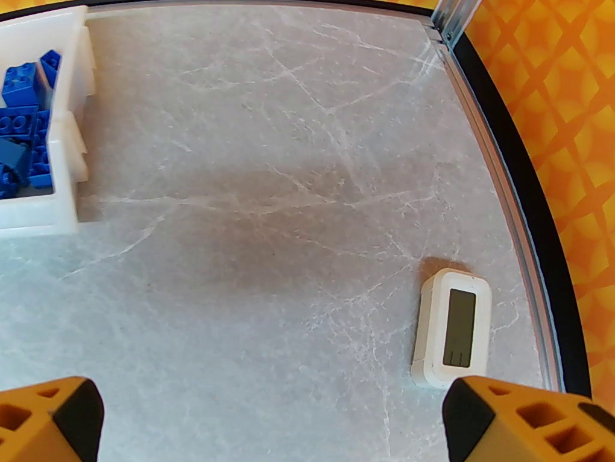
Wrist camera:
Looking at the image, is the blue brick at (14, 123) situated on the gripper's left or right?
left
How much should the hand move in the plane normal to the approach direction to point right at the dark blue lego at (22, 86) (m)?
left by 0.203; up by 0.035
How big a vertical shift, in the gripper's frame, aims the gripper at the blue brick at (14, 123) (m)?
up by 0.006
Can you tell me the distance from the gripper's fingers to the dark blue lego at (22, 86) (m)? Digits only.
0.312
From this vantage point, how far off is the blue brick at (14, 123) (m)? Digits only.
0.286
